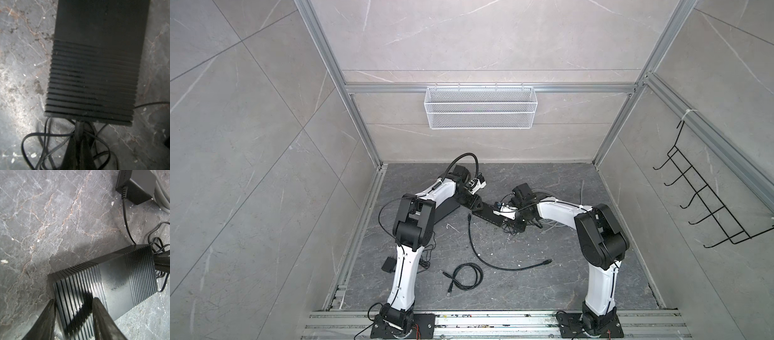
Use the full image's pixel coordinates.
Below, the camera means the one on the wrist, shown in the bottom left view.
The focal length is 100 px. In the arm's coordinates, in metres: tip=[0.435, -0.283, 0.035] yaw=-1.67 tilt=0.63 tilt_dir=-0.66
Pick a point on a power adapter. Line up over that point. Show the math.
Power adapter: pixel (134, 189)
Spot straight below the gripper: (73, 305)
Error right in the image ≈ 0.090 m
Error up in the image ≈ 0.133 m
Image right, in the arm's axes = (cos(yaw), sin(yaw)) = (cos(-1.67), sin(-1.67)) = (-0.099, -0.995)
Image up, in the arm's axes = (-sin(yaw), cos(yaw)) = (0.995, -0.099)
Move = error right × image right + error up × image up = 0.090 × (-0.099, -0.995) + 0.133 × (0.995, -0.099) = (0.123, -0.103) m
New position = tip + move = (0.435, -0.283) + (0.123, -0.103) = (0.558, -0.386) m
Length of the move = √(0.123² + (-0.103)²) = 0.160 m
Lined up before moving (within 0.02 m)? 0.160 ≥ 0.02, so no
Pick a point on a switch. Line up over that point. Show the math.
Switch: pixel (115, 282)
Spot straight below the gripper: (73, 305)
Error right in the image ≈ 0.047 m
Error up in the image ≈ 0.019 m
Image right, in the arm's axes = (cos(yaw), sin(yaw)) = (cos(-1.67), sin(-1.67)) = (-0.099, -0.995)
Image up, in the arm's axes = (-sin(yaw), cos(yaw)) = (0.995, -0.099)
Move = error right × image right + error up × image up = 0.047 × (-0.099, -0.995) + 0.019 × (0.995, -0.099) = (0.014, -0.049) m
New position = tip + move = (0.435, -0.283) + (0.014, -0.049) = (0.449, -0.332) m
Length of the move = √(0.014² + (-0.049)²) = 0.051 m
Lined up before moving (within 0.02 m)? 0.051 ≥ 0.02, so no
